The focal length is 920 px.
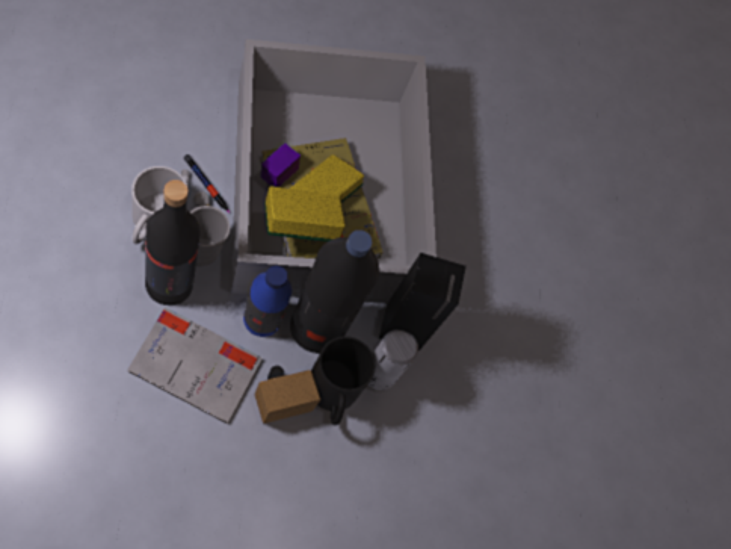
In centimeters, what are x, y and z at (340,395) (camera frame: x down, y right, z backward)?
(17.3, -3.6, -132.7)

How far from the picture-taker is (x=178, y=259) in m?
1.27

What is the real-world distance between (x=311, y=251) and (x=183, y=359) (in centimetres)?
27.1

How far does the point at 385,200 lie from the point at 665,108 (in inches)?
23.18

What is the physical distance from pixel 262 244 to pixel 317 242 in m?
0.09

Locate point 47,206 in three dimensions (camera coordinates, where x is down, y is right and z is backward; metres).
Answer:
(-0.110, -0.508, -1.441)

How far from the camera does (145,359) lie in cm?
136.6

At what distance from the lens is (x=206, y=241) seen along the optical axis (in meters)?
1.47

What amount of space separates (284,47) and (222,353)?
51.2 centimetres

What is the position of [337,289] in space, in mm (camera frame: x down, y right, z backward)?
(20, -37, -1230)

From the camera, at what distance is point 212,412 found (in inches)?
53.40

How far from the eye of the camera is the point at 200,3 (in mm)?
1666

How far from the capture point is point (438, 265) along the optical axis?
1325mm

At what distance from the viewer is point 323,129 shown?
161.0 centimetres

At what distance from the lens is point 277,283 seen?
1288mm

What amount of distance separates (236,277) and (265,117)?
340mm

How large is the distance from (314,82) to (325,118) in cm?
6.4

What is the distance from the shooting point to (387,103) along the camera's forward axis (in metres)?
1.66
